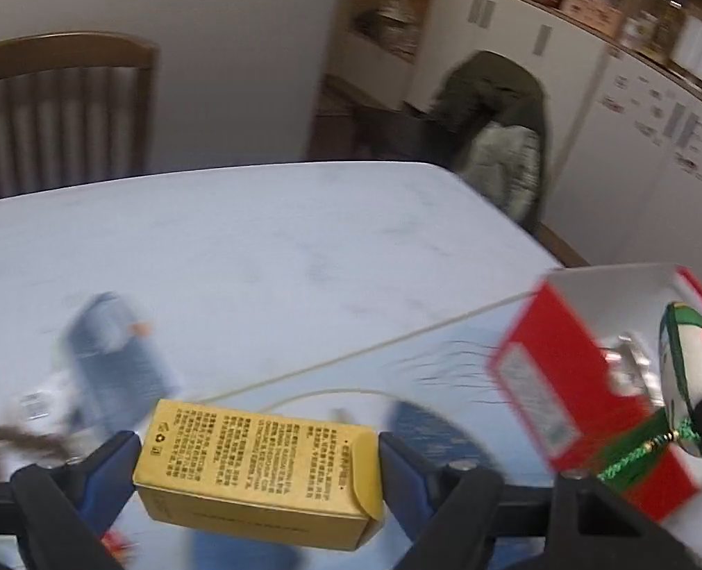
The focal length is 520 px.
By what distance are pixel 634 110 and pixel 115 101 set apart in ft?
6.02

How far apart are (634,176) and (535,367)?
1.81 meters

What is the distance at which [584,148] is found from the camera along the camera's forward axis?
198.0 centimetres

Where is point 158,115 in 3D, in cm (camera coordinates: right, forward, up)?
(-45.7, 116.5, 42.5)

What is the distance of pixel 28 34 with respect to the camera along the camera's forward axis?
0.83 m

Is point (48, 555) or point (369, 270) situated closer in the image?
point (48, 555)

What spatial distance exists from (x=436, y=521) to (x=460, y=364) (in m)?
0.38

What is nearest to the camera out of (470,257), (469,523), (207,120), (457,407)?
(469,523)

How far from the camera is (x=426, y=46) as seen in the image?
2495mm

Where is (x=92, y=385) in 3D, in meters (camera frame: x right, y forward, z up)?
(-0.159, 0.289, -0.062)

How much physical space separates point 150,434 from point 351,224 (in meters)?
0.45

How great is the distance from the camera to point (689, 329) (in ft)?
0.64

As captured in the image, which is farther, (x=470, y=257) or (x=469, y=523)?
(x=470, y=257)

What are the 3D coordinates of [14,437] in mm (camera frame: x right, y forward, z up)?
(-196, 249, -89)

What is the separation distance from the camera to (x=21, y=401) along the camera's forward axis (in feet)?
0.89

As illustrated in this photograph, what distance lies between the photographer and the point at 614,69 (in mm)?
1772

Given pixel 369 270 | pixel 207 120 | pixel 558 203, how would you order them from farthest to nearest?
pixel 558 203
pixel 207 120
pixel 369 270

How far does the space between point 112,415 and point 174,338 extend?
108 millimetres

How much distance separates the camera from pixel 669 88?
161.2 cm

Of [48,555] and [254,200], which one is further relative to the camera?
[254,200]

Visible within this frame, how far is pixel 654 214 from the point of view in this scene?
5.889 feet

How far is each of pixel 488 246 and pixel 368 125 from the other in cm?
113.1

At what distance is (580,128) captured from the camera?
6.470 ft
